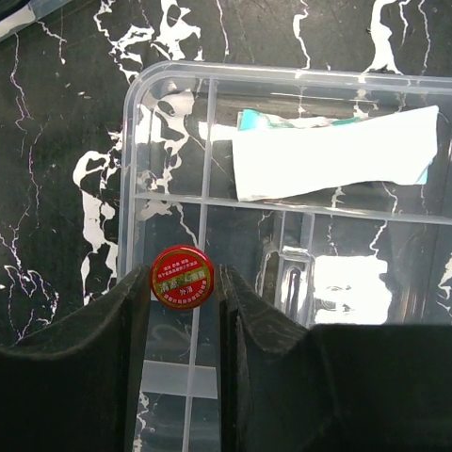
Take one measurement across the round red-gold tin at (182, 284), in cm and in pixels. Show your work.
Actual span ≈ 2.6 cm
Endpoints: (182, 245), (182, 309)
Apparent span = 309 − 245 = 64 px
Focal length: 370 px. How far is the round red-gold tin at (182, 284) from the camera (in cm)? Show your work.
Distance from the camera = focal length × actual span / apparent span = 370 × 2.6 / 64 = 15.0 cm
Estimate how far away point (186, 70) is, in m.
0.18
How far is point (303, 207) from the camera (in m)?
0.18
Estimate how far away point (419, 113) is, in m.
0.16
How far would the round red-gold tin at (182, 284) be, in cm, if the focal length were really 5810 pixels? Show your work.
Distance from the camera = focal length × actual span / apparent span = 5810 × 2.6 / 64 = 236.0 cm
